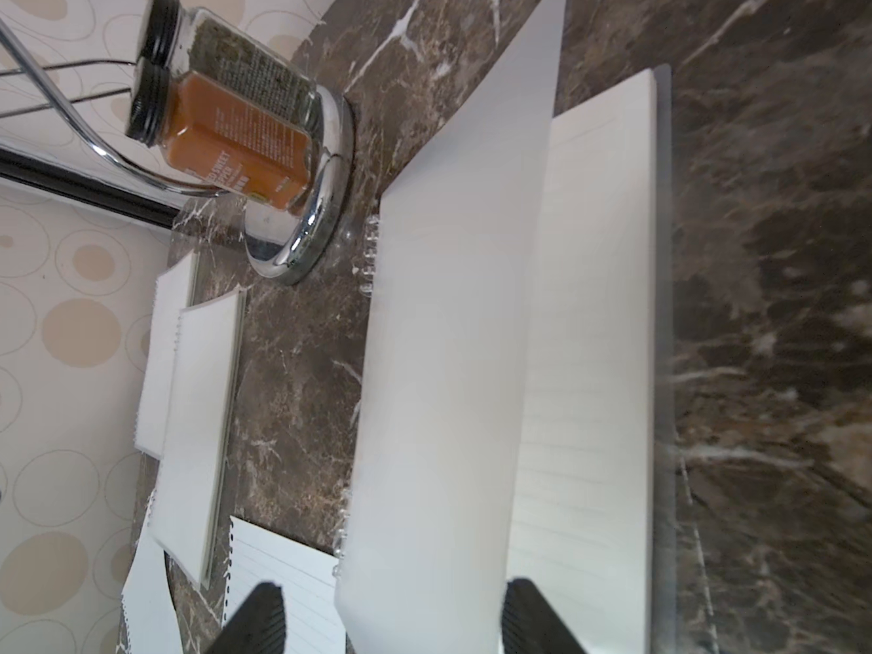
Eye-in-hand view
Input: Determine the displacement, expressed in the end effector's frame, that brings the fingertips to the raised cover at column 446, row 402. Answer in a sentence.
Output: It's 0.024 m to the right, 0.022 m down and 0.108 m forward in the gripper's frame.
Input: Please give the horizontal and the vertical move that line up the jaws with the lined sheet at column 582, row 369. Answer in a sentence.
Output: Pointing the fingers straight at the lined sheet calls for a shift of 0.067 m to the right and 0.012 m up.
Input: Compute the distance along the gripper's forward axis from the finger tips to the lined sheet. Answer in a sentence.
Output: In the gripper's forward direction, the gap from the tips to the lined sheet measures 0.076 m.
